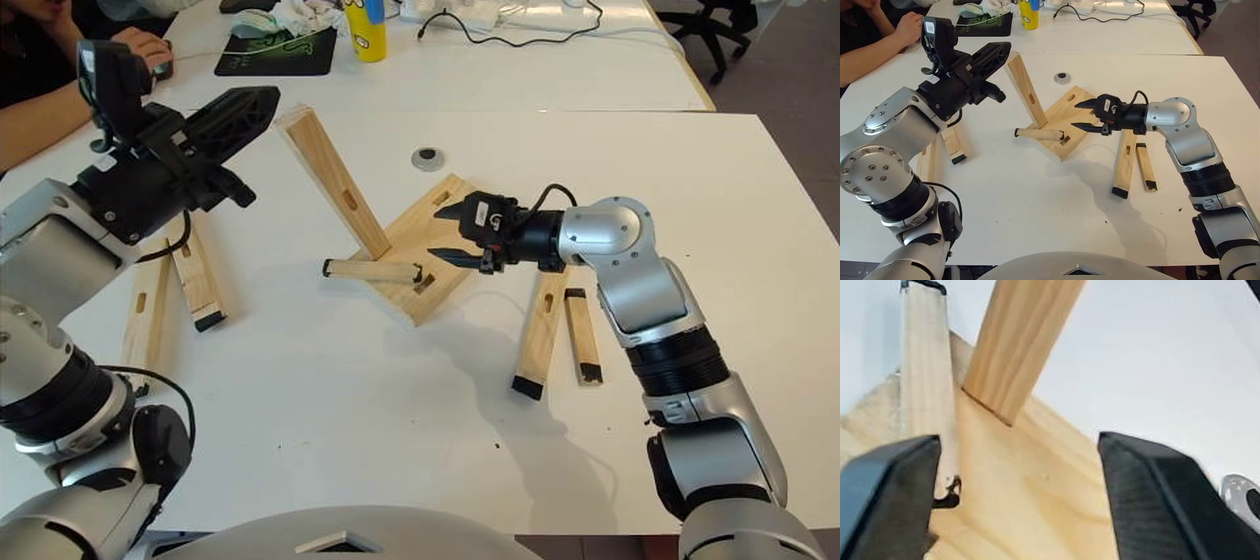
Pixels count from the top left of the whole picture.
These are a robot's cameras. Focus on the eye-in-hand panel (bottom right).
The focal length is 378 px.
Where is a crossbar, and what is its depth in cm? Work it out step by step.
Location: (927, 377)
Opposite edges: (900, 394), (954, 390)
Size in pixels = sqrt((954 - 900)^2 + (394 - 390)^2) = 54 px
True size ≈ 2.7 cm
Distance = focal length * true size / size in pixels = 378 * 2.7 / 54 = 18.9 cm
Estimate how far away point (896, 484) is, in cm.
7.5
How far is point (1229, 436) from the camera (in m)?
0.335
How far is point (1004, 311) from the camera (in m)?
0.166
